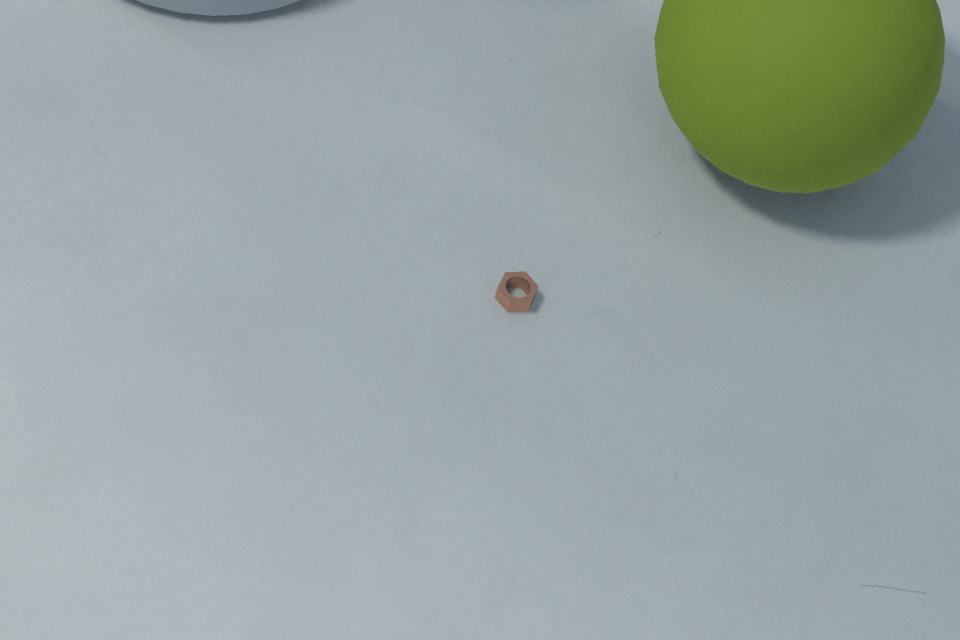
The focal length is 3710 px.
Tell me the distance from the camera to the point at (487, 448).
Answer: About 95.1 cm.
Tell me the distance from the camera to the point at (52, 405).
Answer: About 93.6 cm.
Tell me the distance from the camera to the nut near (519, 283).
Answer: About 97.9 cm.
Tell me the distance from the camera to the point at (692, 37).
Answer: About 97.2 cm.
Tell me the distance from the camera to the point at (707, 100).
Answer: About 97.1 cm.
